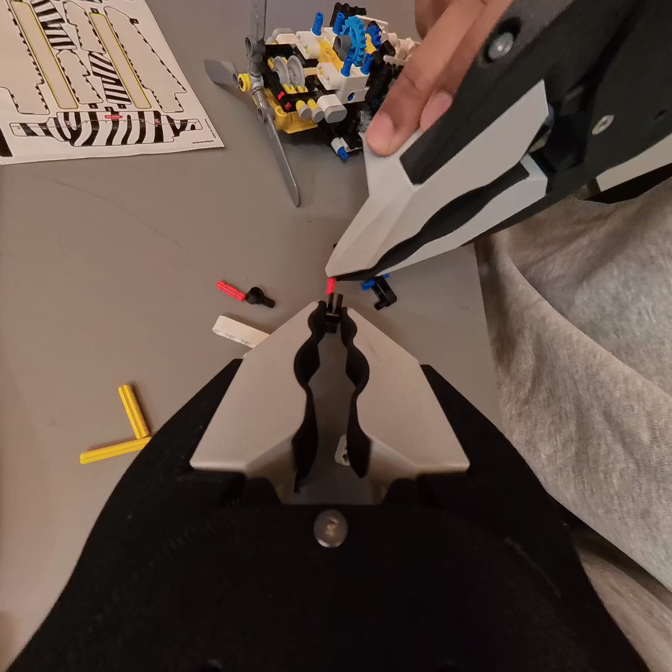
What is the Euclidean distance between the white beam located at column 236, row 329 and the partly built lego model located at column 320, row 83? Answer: 16.1 cm
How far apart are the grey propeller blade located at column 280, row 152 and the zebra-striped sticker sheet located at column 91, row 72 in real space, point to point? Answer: 11.3 cm
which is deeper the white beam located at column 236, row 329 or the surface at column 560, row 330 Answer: The surface at column 560, row 330
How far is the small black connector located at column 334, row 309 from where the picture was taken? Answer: 14.5 cm
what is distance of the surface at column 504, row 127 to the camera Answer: 8.6 cm
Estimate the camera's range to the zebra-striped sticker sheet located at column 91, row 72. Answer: 16.1 cm
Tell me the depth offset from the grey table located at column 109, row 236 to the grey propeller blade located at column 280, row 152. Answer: 3.5 cm
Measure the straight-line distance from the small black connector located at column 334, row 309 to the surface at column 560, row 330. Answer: 16.2 cm
